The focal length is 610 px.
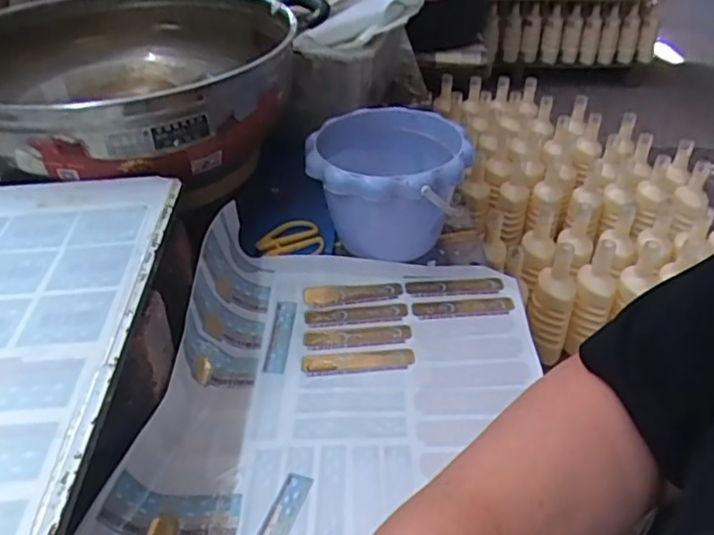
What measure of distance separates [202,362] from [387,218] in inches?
8.00

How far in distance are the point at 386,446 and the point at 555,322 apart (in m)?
0.832

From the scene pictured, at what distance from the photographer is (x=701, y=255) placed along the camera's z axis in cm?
115.2

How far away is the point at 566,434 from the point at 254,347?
30.4cm

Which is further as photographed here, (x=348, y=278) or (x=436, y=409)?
(x=348, y=278)

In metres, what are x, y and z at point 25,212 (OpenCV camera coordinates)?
(-0.248, -0.041, 0.469)

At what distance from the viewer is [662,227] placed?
127.2 centimetres

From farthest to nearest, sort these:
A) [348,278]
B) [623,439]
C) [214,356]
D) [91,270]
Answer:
[348,278]
[214,356]
[91,270]
[623,439]

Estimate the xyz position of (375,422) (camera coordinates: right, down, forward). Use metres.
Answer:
(0.014, 0.118, 0.466)

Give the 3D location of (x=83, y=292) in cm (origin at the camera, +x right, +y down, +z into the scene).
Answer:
(-17.0, 1.6, 38.9)

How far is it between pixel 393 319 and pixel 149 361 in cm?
23.1

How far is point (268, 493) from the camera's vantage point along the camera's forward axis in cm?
42.2

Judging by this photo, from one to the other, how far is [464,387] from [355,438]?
0.099 meters

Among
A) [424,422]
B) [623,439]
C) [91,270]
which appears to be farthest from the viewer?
[424,422]

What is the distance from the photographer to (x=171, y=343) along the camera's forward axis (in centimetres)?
43.6

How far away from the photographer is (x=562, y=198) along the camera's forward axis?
4.984 ft

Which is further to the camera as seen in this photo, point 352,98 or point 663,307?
point 352,98

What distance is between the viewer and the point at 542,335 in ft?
4.043

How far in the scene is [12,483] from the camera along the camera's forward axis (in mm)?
290

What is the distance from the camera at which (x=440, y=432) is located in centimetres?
45.3

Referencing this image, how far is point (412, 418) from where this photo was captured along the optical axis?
0.465m

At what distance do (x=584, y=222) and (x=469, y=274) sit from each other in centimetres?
81.1

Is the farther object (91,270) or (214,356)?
(214,356)
